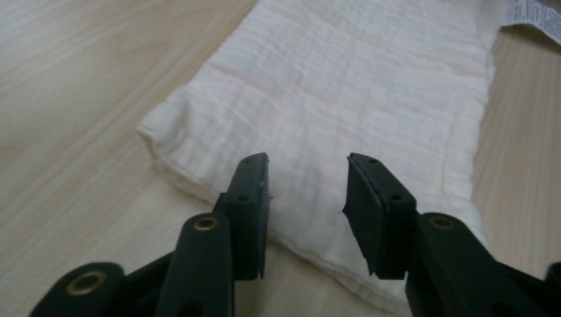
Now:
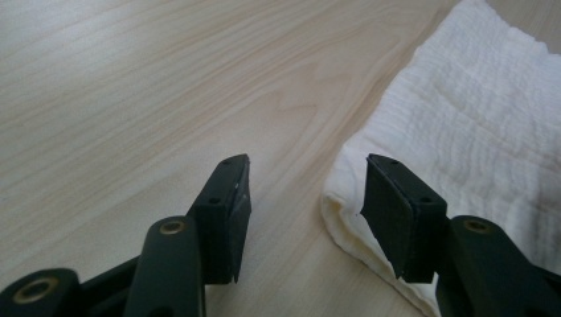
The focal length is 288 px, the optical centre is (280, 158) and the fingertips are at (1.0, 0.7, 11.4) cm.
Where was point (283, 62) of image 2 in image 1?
[131, 3]
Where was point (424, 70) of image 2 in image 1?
out of view
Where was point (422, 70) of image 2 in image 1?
out of view
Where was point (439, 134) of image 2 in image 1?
[308, 53]
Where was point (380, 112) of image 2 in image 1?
[232, 37]
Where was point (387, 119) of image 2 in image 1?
[238, 42]
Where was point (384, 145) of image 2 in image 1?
[231, 71]
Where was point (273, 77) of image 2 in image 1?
[116, 19]
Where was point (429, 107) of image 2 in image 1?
[296, 26]
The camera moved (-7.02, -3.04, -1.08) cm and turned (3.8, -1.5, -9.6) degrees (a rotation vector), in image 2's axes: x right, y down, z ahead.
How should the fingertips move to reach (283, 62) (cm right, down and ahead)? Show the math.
Match in image 1: (131, 3)
Lens distortion: small
Without the rotation = (131, 3) rotated by (-3.8, 1.5, 9.6) degrees = (170, 8)
Shift in x = 170 - 283 = -113 px
Pixels from centre = 170 - 280 = -110 px
Depth = (focal length × move right - pixels from centre × move ahead) / shift = (288 × (-7.02) - (-110) × (-1.08)) / (-113) = (-2021.76 - 118.8) / (-113) = -2140.56 / (-113) = 18.9 cm
Right of the camera = (x - centre x) × depth / focal length = (283 - 280) × 18.9 / 288 = 0.2 cm
Down from the camera = (y - centre y) × depth / focal length = (62 - 158) × 18.9 / 288 = -6.3 cm
Offset = (right, down, depth) - fingertips = (0.2, -6.3, 18.9) - (1.0, 0.7, 11.4) = (-0.8, -7.0, 7.5) cm
Between the fingers? no
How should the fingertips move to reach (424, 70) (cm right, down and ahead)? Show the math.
Match in image 1: out of view, so can't triangulate
Depth ≈ 19.6 cm
Right of the camera = (x - centre x) × depth / focal length = (424 - 280) × 19.6 / 288 = 9.8 cm
Down from the camera = (y - centre y) × depth / focal length = (70 - 158) × 19.6 / 288 = -6.0 cm
Offset = (right, down, depth) - fingertips = (9.8, -6.0, 19.6) - (1.0, 0.7, 11.4) = (8.8, -6.7, 8.2) cm
Between the fingers? no
